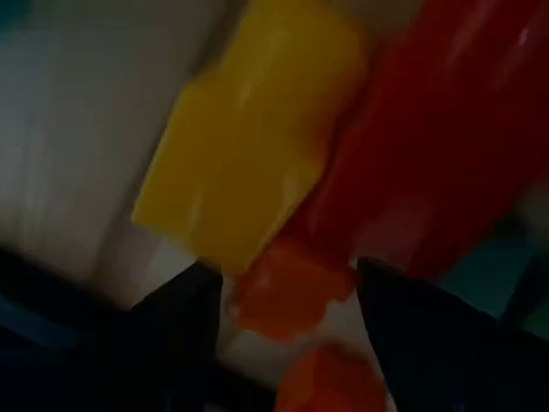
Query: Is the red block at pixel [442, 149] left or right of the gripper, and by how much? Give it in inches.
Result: right by 0.8
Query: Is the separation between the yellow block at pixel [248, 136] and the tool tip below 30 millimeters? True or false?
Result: False.
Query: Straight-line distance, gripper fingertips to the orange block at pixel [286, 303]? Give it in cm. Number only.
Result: 1.7
